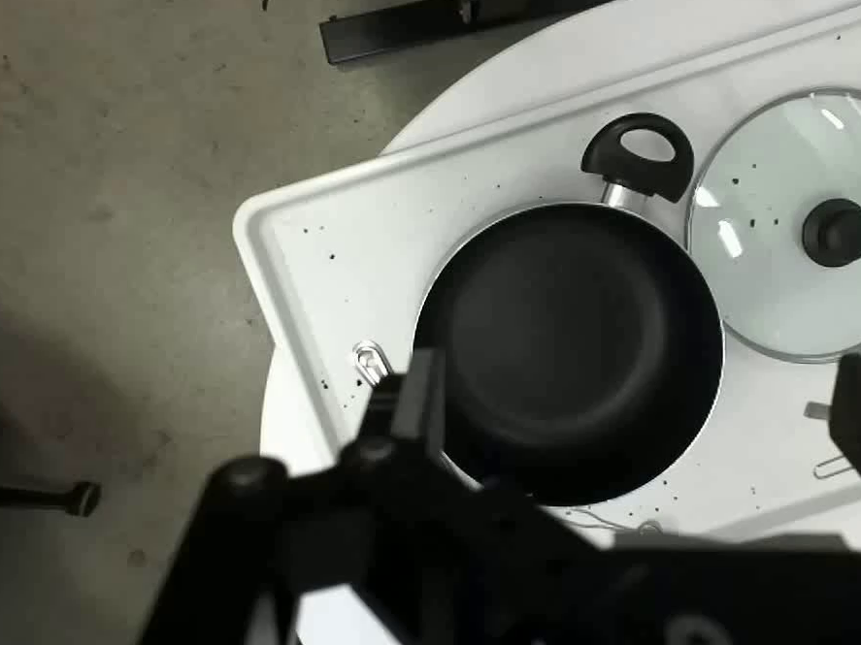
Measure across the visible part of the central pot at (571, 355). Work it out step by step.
True size ≈ 25.0 cm
Opposite edges: (415, 341), (711, 292)
Size in pixels = √((711 − 415)² + (341 − 292)²) = 300 px
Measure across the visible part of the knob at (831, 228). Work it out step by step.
True size ≈ 5.9 cm
Opposite edges: (813, 210), (860, 257)
Size in pixels = √((860 − 813)² + (257 − 210)²) = 66 px
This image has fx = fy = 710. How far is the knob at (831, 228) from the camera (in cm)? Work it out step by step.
Distance from the camera = focal length × true size ÷ size in pixels = 710 × 5.9 ÷ 66 = 63.5 cm
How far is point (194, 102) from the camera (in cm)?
135.1
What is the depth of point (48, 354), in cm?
141.7
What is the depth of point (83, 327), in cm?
141.2
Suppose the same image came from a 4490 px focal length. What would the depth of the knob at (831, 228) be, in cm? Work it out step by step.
Distance from the camera = focal length × true size ÷ size in pixels = 4490 × 5.9 ÷ 66 = 401.4 cm
